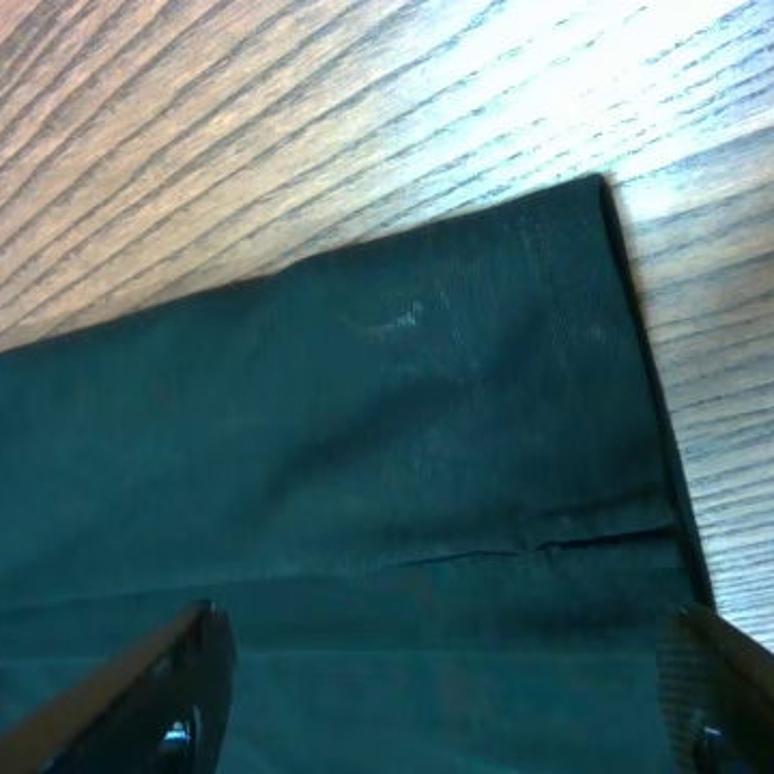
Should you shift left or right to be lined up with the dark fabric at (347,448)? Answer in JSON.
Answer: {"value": "left"}
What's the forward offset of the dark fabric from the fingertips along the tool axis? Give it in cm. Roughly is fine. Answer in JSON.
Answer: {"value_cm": 12}
